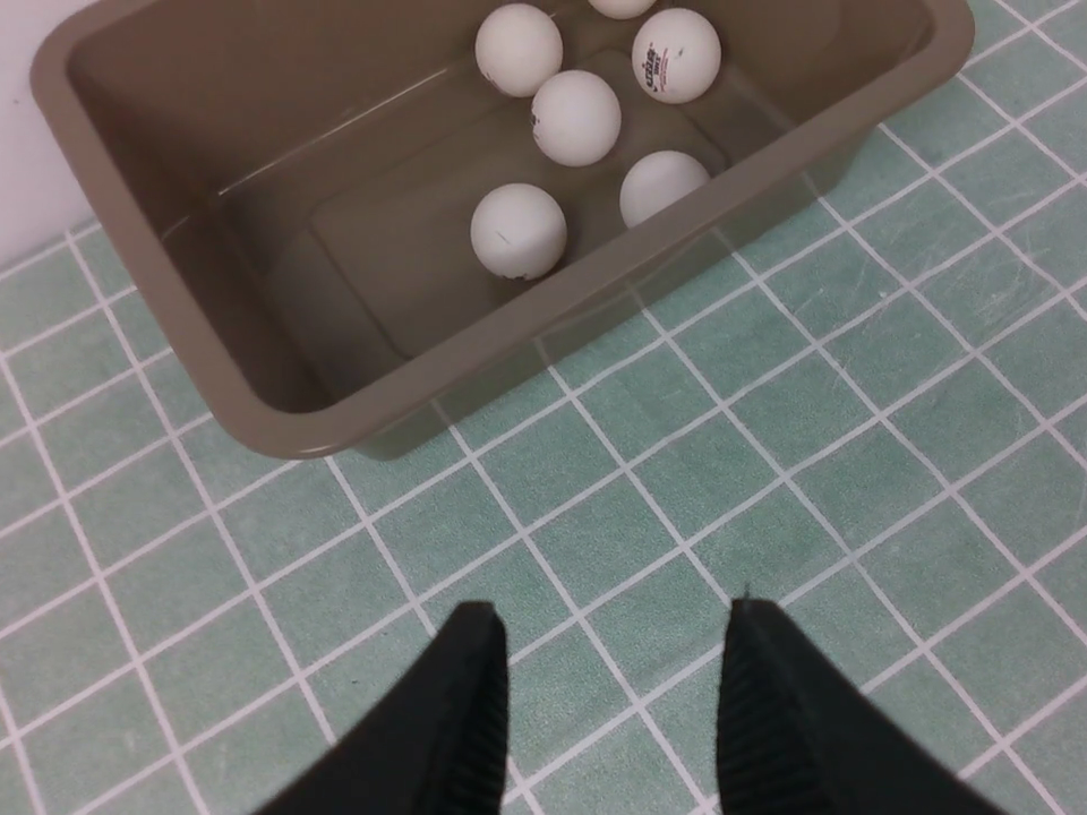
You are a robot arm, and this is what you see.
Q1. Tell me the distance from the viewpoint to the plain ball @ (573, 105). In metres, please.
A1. 0.440 m

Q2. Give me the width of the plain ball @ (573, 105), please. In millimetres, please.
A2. 39 mm

